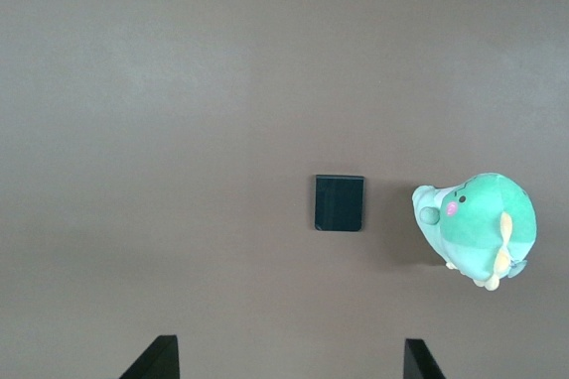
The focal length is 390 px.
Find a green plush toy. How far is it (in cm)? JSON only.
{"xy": [478, 223], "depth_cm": 41.3}
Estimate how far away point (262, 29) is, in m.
0.541
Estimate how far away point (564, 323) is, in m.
0.619
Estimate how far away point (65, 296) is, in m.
0.627
